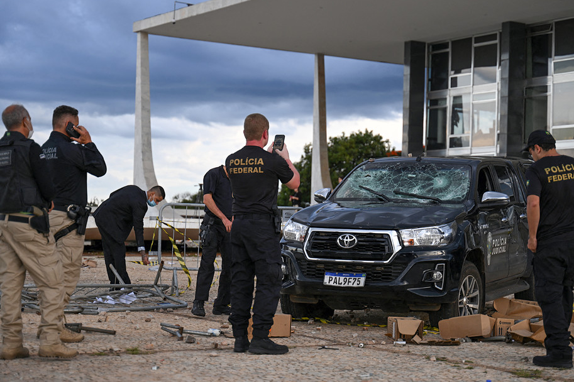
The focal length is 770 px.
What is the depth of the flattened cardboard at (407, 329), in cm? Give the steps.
Opposite edges: (387, 329), (423, 329)
True size ≈ 34.1 cm
Size in pixels = 423 − 387 = 36 px
Distance from the camera = focal length × true size ÷ size in pixels = 770 × 34.1 ÷ 36 = 729.4 cm
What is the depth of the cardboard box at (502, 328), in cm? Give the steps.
Opposite edges: (494, 324), (514, 324)
True size ≈ 19.8 cm
Size in pixels = 514 − 494 = 20 px
Distance from the camera = focal length × true size ÷ size in pixels = 770 × 19.8 ÷ 20 = 762.3 cm
